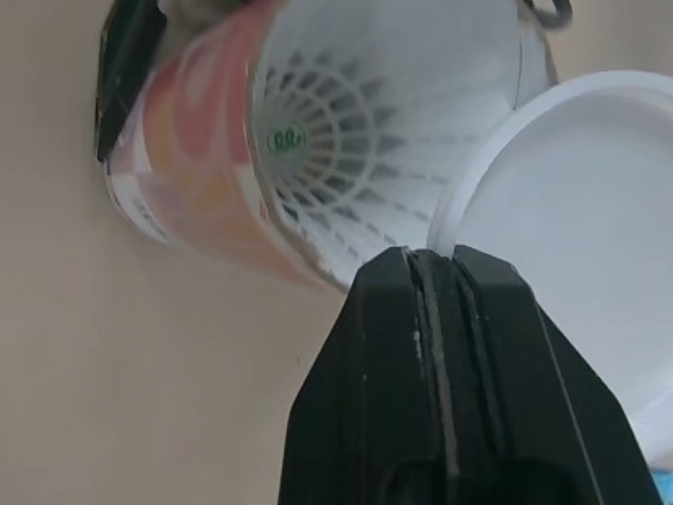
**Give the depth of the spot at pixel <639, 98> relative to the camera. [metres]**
0.107m

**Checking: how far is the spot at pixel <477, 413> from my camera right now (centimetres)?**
6.3cm

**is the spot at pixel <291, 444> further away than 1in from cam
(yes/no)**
Yes

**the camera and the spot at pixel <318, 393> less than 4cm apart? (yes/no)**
No

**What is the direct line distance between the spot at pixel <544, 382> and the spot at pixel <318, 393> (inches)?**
0.9in

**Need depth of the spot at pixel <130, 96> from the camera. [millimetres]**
197mm

